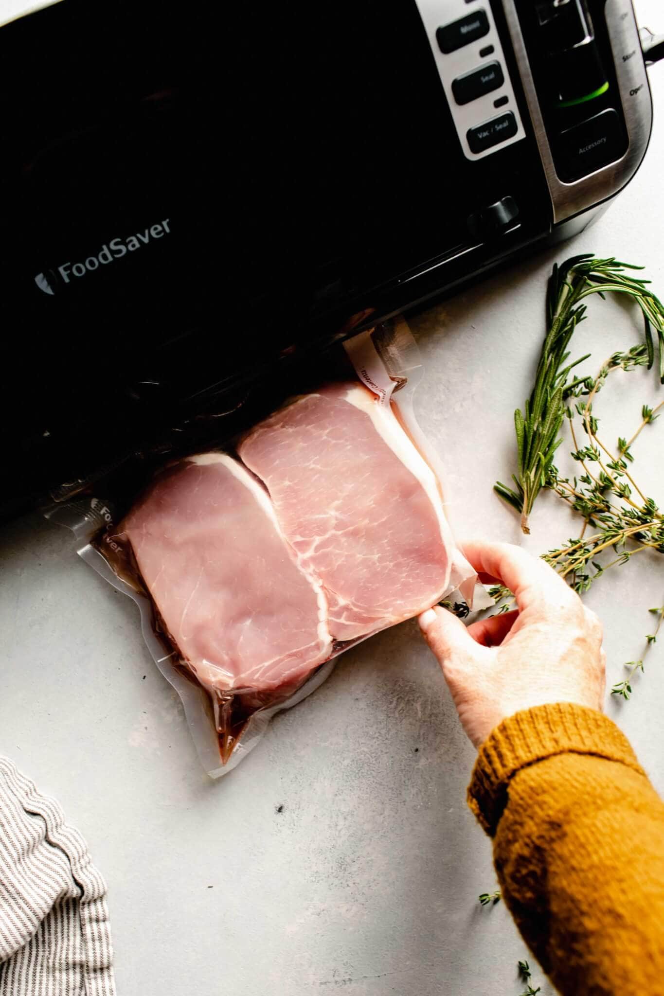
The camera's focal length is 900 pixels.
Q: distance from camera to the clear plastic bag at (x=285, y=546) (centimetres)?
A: roughly 56.2 cm
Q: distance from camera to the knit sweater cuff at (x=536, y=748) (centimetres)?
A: roughly 46.5 cm
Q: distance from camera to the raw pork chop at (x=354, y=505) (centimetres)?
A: roughly 56.2 cm
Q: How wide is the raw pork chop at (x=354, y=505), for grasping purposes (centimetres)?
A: roughly 9.9 cm
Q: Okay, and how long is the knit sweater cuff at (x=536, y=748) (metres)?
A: roughly 0.083 m
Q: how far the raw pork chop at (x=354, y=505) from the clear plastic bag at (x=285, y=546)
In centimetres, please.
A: roughly 5.1 cm
